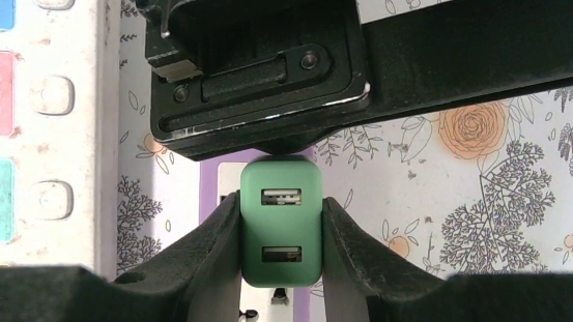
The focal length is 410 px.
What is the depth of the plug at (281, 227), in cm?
13.0
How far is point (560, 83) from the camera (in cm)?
8.1
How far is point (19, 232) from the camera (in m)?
0.161
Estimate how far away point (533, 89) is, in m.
0.082
